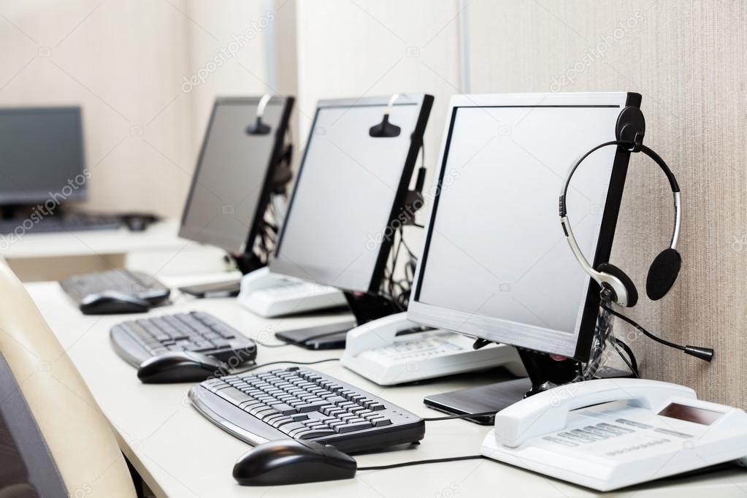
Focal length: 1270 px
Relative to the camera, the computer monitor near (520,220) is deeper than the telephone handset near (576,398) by 0.20 meters.
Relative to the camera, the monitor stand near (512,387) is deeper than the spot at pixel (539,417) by 0.26 meters.
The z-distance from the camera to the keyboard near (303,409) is 1.40 meters.
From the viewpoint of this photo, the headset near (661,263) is 1.38 meters away.
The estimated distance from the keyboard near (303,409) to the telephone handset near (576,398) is 0.30 meters.
